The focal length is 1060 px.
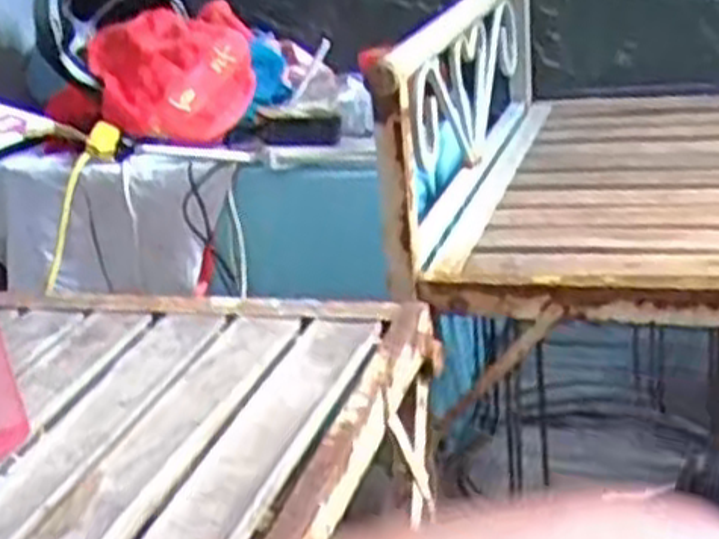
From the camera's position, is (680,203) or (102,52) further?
(102,52)

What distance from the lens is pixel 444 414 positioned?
4.485 feet

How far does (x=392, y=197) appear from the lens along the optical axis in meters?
1.052

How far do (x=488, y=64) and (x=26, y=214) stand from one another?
2.203 feet

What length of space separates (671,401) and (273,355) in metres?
0.768

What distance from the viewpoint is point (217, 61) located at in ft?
4.813

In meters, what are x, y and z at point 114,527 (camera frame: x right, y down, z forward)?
(-0.154, 0.162, 0.653)

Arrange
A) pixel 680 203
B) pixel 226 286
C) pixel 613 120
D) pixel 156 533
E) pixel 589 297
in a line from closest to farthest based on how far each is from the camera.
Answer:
1. pixel 156 533
2. pixel 589 297
3. pixel 680 203
4. pixel 226 286
5. pixel 613 120

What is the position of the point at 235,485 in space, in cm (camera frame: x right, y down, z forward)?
(-8.1, 14.0, 68.2)

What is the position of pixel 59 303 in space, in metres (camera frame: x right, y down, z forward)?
(-0.286, 0.032, 1.000)

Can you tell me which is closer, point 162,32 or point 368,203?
point 368,203

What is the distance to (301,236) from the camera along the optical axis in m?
1.368

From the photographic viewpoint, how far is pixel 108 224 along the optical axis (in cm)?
143.7

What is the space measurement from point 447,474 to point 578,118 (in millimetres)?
587

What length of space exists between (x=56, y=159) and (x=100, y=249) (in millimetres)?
137

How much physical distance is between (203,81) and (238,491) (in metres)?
0.869

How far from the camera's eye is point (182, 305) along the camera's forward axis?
0.948 metres

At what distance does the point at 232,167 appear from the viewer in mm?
1348

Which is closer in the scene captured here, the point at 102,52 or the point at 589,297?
the point at 589,297

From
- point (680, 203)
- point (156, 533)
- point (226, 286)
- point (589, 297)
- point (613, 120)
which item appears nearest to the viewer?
point (156, 533)

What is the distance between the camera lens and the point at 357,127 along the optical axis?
140.8 cm

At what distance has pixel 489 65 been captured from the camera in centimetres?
144.9

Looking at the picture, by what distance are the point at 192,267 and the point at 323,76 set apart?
436mm
